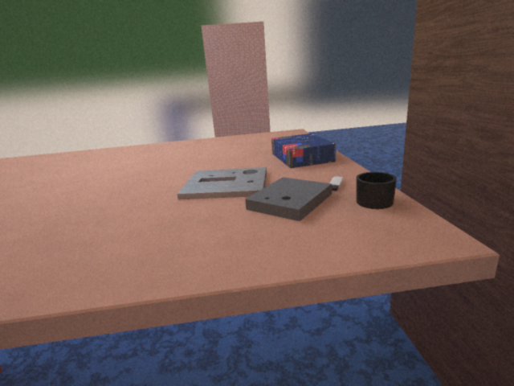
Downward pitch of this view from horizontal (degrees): 21
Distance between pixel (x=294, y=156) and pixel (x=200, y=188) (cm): 19.8
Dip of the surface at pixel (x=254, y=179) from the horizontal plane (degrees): 2
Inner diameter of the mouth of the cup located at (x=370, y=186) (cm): 4.4
